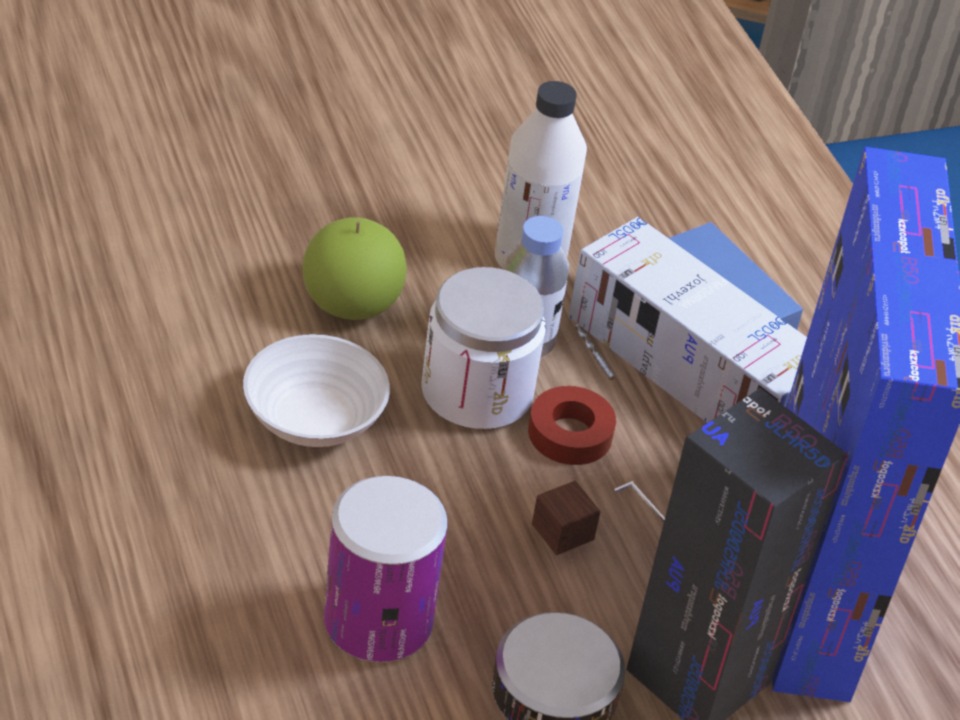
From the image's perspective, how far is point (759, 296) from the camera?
5.222ft

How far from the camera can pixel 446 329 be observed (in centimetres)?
144.0

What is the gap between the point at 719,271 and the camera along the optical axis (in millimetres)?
1608

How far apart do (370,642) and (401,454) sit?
0.195 m

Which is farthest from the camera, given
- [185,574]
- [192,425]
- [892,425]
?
[192,425]

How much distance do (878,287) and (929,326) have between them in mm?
41

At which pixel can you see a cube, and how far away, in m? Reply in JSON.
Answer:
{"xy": [565, 517], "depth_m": 1.395}

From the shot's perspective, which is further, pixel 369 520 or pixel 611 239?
pixel 611 239

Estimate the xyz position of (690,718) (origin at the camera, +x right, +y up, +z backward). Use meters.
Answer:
(0.138, -0.235, -1.313)

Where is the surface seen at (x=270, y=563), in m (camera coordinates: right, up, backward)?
(-0.145, -0.140, -1.380)

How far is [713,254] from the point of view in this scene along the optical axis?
1.623 m

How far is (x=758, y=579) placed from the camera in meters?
1.208

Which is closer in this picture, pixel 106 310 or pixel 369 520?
pixel 369 520

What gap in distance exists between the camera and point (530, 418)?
1485 millimetres

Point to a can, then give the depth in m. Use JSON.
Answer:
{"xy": [557, 670], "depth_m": 1.296}

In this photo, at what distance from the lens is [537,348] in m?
1.456

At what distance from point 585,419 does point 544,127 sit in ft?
0.742

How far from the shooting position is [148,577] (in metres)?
1.360

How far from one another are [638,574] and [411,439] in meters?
0.199
